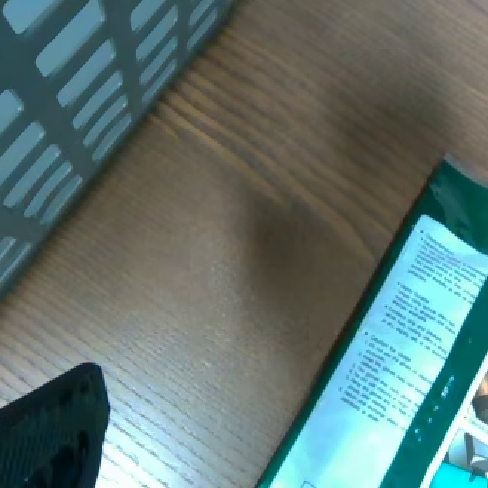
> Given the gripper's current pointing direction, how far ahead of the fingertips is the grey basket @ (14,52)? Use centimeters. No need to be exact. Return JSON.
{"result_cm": 5}
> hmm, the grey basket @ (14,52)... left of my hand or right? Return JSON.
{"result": "left"}
